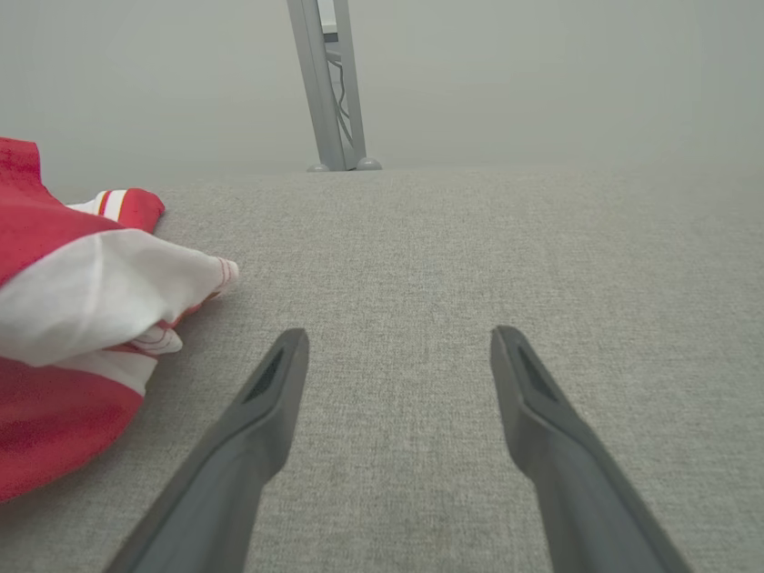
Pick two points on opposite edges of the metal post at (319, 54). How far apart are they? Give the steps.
Actual size ≈ 7.1 cm
Opposite edges: (299, 58), (353, 49)
Size in the image = √((353 - 299)² + (58 - 49)²) = 55 px
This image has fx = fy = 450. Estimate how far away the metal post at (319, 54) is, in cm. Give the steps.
Depth = focal length · actual size / size in the image = 450 · 7.1 / 55 = 58.1 cm
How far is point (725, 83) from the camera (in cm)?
57.0
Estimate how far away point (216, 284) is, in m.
0.201
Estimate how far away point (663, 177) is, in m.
0.325
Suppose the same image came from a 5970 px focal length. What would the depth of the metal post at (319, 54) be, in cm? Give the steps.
Depth = focal length · actual size / size in the image = 5970 · 7.1 / 55 = 770.7 cm
